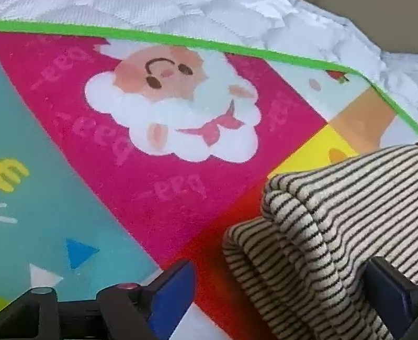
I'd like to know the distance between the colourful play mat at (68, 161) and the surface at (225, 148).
9.3 cm

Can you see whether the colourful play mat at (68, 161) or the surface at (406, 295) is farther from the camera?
The colourful play mat at (68, 161)

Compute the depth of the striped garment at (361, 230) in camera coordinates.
13.5 cm

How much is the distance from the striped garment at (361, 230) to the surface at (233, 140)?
12.1 cm

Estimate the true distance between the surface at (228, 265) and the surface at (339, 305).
6.8 cm

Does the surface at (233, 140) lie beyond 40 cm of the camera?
No

